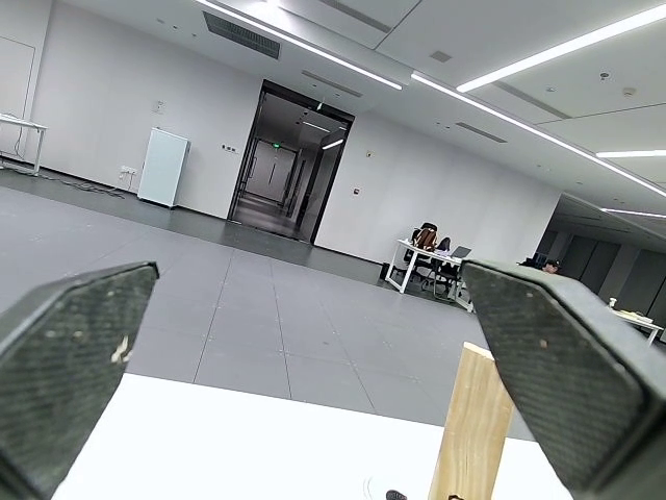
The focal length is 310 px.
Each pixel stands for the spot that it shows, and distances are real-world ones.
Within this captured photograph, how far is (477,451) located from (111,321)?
24.8 centimetres

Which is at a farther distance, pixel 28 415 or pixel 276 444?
pixel 276 444

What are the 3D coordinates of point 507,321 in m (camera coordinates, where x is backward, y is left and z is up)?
(-0.073, -0.042, -0.014)

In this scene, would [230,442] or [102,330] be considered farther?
[230,442]

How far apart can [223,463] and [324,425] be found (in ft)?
0.496

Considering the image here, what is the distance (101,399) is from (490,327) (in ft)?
0.305

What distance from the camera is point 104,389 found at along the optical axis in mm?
71

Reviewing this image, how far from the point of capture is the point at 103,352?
71mm

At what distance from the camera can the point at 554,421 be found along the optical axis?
0.198ft

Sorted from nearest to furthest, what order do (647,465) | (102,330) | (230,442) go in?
(647,465) → (102,330) → (230,442)

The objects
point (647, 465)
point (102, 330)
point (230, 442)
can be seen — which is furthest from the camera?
point (230, 442)

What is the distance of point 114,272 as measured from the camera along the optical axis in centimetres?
7.4

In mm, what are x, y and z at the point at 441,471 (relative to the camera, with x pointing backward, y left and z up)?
(-233, -84, -156)

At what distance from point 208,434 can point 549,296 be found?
1.284 feet

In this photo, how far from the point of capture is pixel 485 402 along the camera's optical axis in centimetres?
22.3

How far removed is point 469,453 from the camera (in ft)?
0.740

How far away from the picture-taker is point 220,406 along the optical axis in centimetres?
39.8

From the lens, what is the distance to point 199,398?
0.399 m

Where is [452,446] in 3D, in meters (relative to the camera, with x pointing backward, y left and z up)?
(-0.230, -0.090, -0.136)

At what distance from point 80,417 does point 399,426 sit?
0.515 m

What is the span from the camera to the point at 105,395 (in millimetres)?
72

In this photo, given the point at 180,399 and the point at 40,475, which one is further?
the point at 180,399

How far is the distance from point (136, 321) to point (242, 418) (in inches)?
14.35
